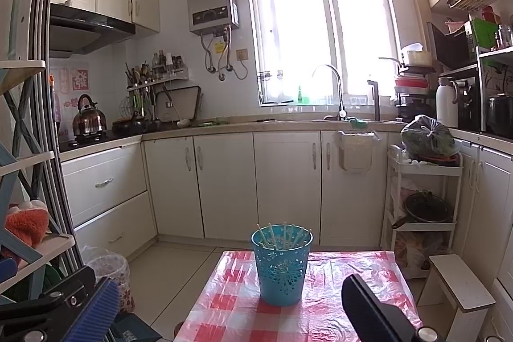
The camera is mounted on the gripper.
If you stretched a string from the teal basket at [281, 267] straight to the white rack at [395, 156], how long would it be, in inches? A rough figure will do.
Roughly 38 inches.

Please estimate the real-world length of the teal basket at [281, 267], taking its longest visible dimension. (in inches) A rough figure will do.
It measures roughly 8 inches.

